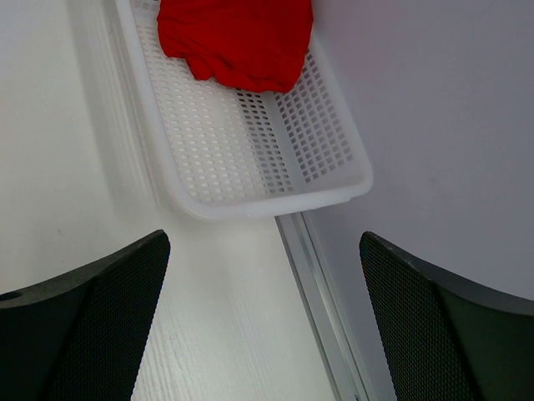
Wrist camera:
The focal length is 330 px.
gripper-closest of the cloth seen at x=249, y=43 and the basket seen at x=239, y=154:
the basket
